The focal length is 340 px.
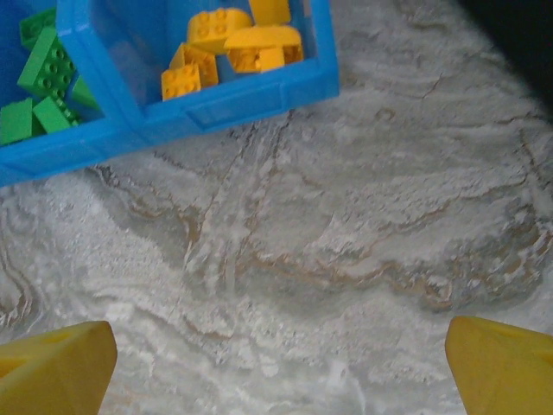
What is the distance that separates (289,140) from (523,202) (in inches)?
6.88

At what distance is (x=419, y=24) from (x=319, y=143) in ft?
0.451

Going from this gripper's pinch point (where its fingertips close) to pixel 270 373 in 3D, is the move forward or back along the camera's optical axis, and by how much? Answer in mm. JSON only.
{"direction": "forward", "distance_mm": 136}

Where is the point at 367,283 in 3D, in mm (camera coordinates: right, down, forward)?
(63, 52, 234)

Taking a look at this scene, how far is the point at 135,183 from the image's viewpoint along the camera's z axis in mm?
293

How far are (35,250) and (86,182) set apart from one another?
0.237 ft

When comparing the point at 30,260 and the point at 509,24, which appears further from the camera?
the point at 30,260

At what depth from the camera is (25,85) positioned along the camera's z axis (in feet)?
0.999

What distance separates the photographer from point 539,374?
0.204ft

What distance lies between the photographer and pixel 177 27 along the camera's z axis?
1.087 ft

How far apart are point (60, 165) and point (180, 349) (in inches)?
6.98

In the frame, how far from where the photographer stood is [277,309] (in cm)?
24.1

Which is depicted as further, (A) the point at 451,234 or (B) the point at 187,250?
(B) the point at 187,250

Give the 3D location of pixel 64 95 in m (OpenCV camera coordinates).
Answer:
(-0.209, -0.110, 0.328)

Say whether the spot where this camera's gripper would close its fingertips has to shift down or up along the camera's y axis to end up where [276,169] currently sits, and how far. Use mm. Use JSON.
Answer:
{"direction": "up", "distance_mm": 67}

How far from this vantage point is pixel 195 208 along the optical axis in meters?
0.275

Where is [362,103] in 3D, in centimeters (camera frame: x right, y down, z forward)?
(6.9, -8.5, 27.5)

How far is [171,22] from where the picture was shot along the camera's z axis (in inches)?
13.19

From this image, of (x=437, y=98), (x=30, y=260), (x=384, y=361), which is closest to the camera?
(x=384, y=361)

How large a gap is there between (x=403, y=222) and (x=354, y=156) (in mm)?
63

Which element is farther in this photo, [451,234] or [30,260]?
[30,260]

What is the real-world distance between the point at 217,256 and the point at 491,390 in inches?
8.17

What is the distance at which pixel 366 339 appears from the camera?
22.4 cm

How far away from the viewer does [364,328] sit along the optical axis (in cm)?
22.7

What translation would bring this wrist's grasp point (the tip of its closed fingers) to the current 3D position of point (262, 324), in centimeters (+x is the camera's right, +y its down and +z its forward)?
(-1.2, 4.8, 14.6)

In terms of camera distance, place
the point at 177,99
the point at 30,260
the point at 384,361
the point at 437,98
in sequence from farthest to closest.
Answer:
the point at 30,260, the point at 437,98, the point at 177,99, the point at 384,361

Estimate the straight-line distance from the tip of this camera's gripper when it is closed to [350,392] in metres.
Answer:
0.157
